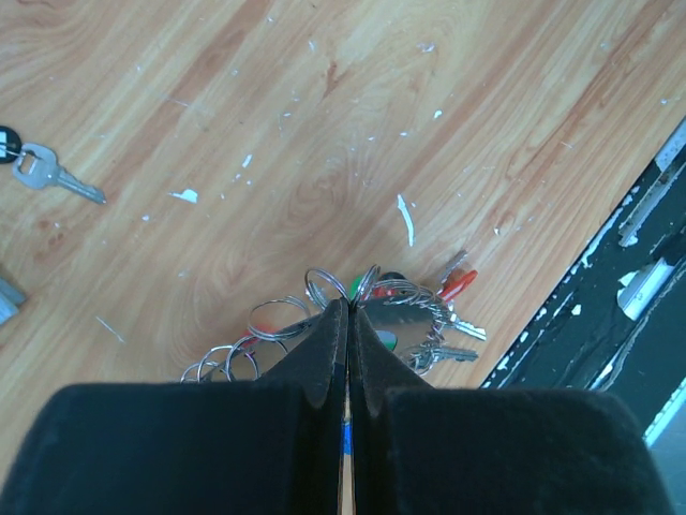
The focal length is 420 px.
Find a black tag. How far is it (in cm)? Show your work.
Location: (11, 142)
Opposite edges: (11, 129), (11, 162)
Size in pixels = 162 - 129 = 33 px
True size ≈ 1.9 cm
Distance = focal length × true size / size in pixels = 420 × 1.9 / 33 = 24.2 cm
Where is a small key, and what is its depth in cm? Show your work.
Location: (44, 174)
Opposite edges: (19, 158), (105, 201)
Size in pixels = √((105 - 19)² + (201 - 158)²) = 96 px
True size ≈ 5.3 cm
Distance = focal length × true size / size in pixels = 420 × 5.3 / 96 = 23.2 cm
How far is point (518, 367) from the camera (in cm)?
28.5
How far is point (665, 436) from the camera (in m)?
0.30
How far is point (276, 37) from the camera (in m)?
0.26
